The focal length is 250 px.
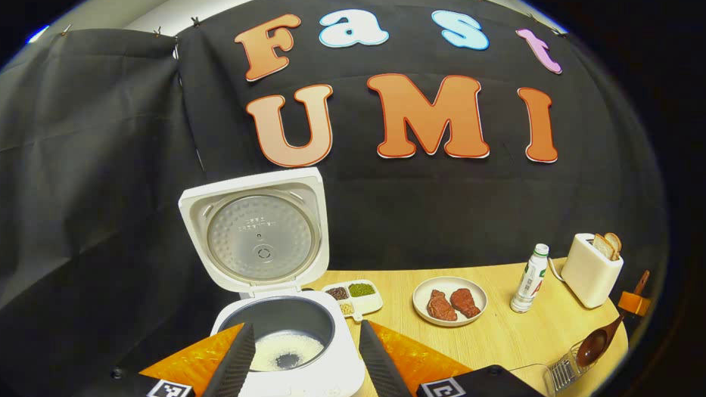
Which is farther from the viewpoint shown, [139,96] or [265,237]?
[139,96]

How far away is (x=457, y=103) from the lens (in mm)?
625

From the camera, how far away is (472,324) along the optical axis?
0.44 m

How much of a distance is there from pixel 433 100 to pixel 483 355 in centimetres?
73.3

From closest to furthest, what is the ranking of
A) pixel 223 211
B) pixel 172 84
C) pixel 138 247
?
pixel 223 211 → pixel 138 247 → pixel 172 84

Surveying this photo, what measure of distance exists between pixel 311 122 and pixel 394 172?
12.61 inches

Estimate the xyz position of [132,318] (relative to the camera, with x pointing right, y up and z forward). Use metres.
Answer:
(-0.645, -0.393, 0.405)

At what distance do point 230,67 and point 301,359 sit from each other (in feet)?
3.65

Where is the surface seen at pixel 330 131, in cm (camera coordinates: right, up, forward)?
(-6.4, 24.5, 74.4)

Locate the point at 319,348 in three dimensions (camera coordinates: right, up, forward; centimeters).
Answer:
(-5.0, -32.1, 37.1)

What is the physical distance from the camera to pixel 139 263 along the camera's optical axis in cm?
50.2

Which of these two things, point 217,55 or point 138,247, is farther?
point 217,55

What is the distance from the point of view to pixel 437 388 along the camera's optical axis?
58 millimetres

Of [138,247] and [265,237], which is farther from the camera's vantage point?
[138,247]

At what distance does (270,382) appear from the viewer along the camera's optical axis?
0.20 m

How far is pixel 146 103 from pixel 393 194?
0.96 metres

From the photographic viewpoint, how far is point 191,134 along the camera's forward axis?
84.8 cm

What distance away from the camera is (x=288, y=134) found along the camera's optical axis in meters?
0.79

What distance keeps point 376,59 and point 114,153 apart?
862 mm

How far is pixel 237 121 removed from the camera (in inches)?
33.02

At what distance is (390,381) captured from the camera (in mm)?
76

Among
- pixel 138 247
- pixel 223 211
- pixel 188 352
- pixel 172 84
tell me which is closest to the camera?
pixel 188 352

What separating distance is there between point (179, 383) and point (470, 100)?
82.6 centimetres
